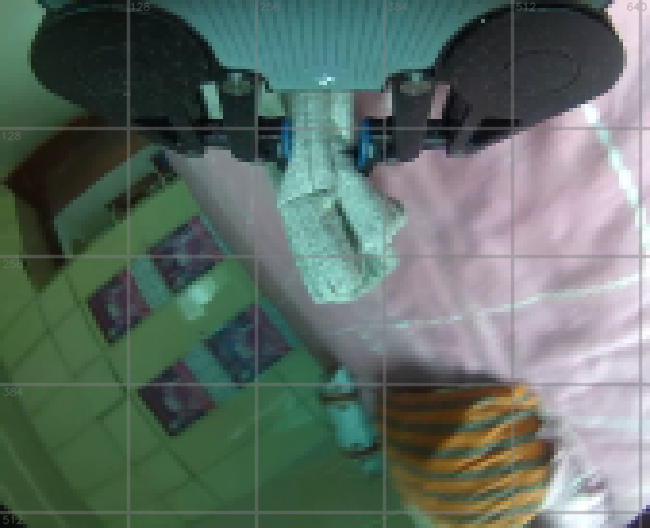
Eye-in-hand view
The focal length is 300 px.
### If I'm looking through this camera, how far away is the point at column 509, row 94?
Around 5.5 centimeters

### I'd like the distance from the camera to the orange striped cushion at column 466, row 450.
Around 21.6 centimeters

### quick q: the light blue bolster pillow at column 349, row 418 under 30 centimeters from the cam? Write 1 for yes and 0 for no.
0

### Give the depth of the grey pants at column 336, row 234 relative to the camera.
Around 12.6 centimeters

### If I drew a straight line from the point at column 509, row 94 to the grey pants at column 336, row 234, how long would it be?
Around 8.6 centimeters

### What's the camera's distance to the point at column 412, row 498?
Around 25.2 centimeters

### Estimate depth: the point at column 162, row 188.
Around 211.2 centimeters

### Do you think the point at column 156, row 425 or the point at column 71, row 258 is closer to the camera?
The point at column 156, row 425

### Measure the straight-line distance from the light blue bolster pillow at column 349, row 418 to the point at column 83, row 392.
Around 194.5 centimeters

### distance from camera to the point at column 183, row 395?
Around 159.2 centimeters

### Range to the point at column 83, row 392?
Around 142.5 centimeters

